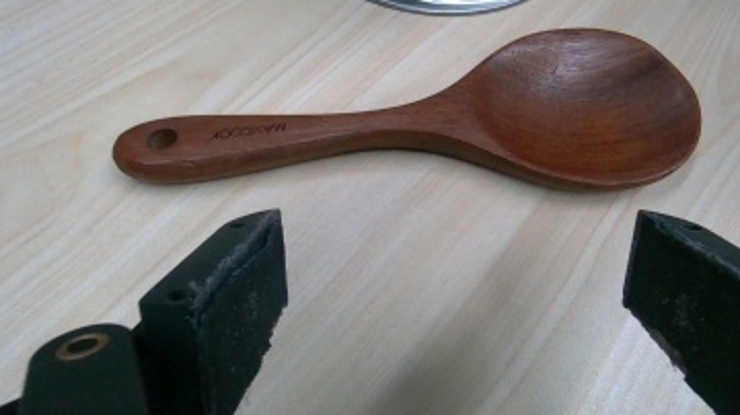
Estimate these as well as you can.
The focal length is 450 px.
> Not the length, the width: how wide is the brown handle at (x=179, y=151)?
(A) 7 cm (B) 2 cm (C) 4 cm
(B) 2 cm
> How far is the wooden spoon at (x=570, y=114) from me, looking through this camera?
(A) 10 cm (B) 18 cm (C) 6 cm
(B) 18 cm
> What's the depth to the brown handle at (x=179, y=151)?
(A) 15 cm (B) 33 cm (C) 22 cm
(A) 15 cm
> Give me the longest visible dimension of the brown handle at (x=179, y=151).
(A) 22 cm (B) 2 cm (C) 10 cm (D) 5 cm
(C) 10 cm
